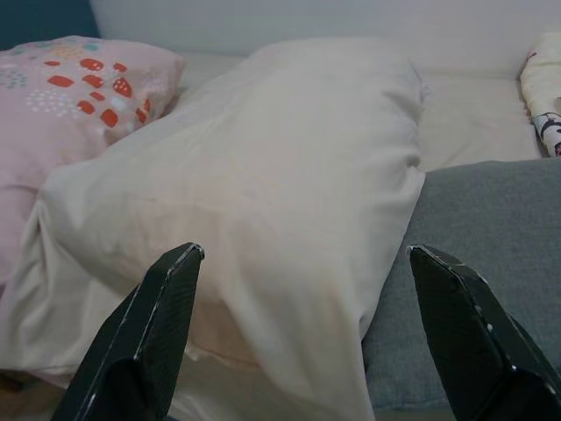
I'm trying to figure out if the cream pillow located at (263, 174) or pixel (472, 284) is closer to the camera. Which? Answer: pixel (472, 284)
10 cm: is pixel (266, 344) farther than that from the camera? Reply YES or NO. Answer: YES
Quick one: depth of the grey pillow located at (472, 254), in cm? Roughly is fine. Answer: 27
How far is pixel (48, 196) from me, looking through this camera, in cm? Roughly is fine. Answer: 36
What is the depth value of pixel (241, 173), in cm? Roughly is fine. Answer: 28
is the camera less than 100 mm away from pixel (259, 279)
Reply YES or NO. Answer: NO
